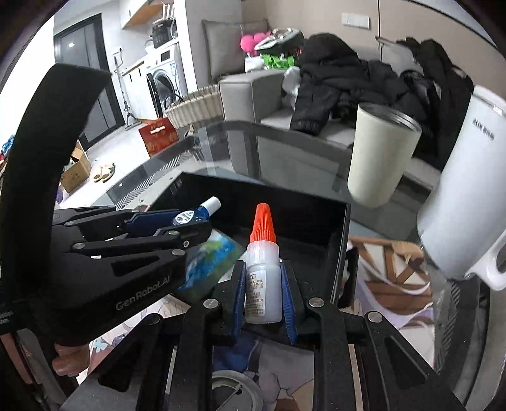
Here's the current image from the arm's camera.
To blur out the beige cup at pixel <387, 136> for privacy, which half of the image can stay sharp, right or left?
Left
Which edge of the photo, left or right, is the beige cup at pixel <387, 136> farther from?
Left
